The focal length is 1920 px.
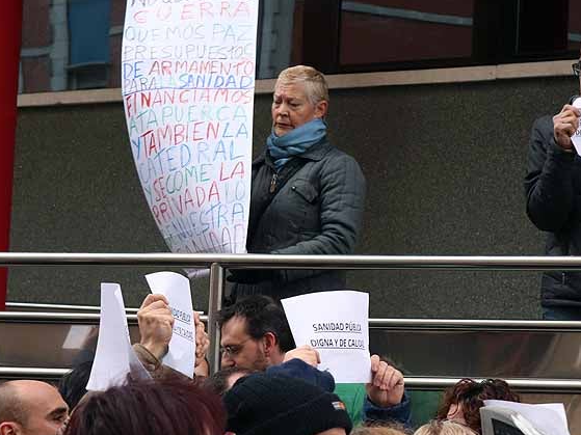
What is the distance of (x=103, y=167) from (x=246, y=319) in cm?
560

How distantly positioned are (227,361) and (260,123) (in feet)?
16.1

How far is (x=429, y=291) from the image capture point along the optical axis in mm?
11413

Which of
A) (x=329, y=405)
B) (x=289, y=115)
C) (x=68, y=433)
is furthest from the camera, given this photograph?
(x=289, y=115)

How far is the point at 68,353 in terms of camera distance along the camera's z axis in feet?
26.8

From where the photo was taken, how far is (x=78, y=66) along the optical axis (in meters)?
12.7

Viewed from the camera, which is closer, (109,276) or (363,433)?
(363,433)

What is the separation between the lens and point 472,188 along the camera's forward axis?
11245 millimetres

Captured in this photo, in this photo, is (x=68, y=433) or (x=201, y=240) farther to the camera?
(x=201, y=240)

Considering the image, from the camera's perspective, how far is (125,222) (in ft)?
41.1

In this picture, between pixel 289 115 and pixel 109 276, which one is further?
pixel 109 276

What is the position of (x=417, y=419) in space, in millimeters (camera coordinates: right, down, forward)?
(510, 814, 7751)

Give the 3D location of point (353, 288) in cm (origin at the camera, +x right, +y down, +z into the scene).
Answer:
(38, 42, 1149)

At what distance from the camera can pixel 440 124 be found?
448 inches

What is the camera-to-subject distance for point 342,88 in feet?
38.4

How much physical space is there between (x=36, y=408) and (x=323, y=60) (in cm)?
627

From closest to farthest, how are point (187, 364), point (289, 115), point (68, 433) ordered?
point (68, 433), point (187, 364), point (289, 115)

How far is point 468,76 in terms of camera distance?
1123 cm

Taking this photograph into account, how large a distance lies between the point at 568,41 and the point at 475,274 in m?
1.47

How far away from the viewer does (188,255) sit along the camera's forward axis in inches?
295

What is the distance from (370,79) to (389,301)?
1346mm

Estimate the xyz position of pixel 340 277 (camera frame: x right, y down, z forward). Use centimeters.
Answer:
(21, 25, 803)

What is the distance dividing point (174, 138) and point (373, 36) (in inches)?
135
